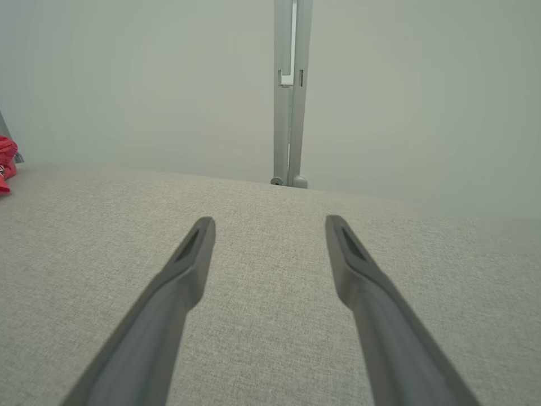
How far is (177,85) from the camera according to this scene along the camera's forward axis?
64.3 cm

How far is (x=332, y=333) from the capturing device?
204 millimetres

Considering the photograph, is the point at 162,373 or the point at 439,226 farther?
the point at 439,226

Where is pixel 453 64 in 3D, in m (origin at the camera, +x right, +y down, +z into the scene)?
(0.335, -0.253, 0.511)

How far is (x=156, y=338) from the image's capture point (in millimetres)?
64

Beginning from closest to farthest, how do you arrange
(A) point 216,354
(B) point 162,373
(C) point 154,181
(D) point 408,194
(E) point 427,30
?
(B) point 162,373, (A) point 216,354, (C) point 154,181, (E) point 427,30, (D) point 408,194

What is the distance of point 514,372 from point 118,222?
1.223 feet

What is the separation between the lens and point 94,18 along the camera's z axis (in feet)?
2.02

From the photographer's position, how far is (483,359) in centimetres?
19.3

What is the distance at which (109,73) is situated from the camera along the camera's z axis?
668mm

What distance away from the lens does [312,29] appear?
54.0 centimetres

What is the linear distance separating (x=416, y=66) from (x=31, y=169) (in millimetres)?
725

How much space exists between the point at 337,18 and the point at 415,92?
0.671ft

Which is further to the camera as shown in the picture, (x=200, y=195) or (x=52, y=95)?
(x=52, y=95)

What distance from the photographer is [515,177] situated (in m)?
0.57

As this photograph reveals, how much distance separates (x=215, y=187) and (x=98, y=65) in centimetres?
54.2

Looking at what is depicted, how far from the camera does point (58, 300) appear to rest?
219 millimetres

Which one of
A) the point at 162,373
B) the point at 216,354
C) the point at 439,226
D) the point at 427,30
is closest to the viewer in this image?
the point at 162,373

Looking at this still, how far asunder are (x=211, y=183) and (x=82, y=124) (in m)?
0.59

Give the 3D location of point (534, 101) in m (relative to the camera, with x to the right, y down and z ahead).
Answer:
(0.480, -0.185, 0.504)

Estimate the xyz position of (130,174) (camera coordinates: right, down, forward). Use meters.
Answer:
(-0.225, -0.046, 0.437)

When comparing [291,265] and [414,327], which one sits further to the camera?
[291,265]

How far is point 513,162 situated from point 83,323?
0.74m
